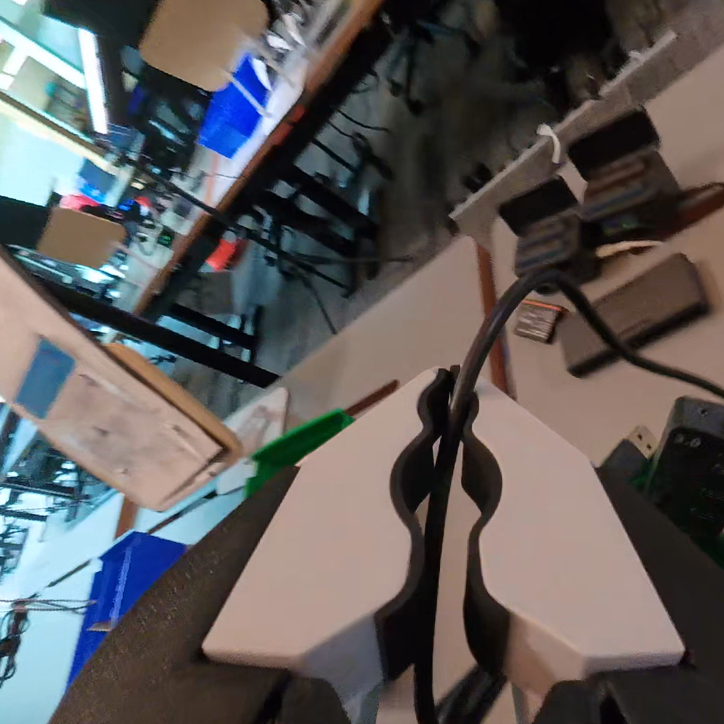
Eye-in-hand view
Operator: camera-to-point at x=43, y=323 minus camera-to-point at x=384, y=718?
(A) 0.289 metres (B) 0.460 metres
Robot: (A) 0.289 metres
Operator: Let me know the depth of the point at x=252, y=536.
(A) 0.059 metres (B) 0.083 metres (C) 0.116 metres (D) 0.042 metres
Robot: (B) 0.083 metres
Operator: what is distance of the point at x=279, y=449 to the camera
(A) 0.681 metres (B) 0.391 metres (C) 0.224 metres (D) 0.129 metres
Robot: (A) 0.681 metres
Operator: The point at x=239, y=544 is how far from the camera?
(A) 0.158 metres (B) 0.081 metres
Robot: (B) 0.081 metres
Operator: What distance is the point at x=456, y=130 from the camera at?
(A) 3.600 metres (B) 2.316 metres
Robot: (B) 2.316 metres
